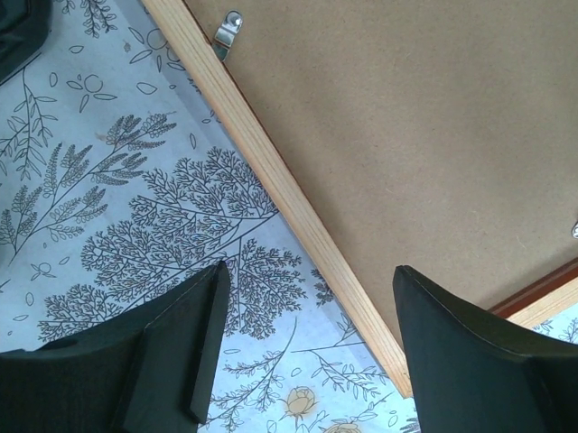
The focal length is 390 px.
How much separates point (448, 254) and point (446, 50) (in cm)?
10.1

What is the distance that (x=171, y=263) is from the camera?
0.682 feet

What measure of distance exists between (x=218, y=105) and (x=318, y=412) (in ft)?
0.600

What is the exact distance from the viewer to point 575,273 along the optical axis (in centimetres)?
20.1

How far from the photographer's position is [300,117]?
184mm

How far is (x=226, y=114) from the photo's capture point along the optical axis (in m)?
0.184

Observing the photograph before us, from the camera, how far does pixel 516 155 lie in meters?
0.188

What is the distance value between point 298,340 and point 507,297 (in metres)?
0.119

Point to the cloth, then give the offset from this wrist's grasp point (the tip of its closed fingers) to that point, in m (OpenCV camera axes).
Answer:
[309,271], offset (0.002, 0.010, 0.061)

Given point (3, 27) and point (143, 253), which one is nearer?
point (3, 27)

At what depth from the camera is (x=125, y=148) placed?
0.637ft

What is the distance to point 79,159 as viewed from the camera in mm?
195

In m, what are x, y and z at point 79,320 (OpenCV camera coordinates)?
(-0.112, 0.056, 0.215)

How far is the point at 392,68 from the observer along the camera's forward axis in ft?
0.585

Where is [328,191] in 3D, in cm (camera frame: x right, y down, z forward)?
(2.0, -1.2, 19.3)

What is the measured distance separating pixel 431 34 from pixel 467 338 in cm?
15.0

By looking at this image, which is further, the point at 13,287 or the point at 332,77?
the point at 13,287

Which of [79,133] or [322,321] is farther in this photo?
[322,321]
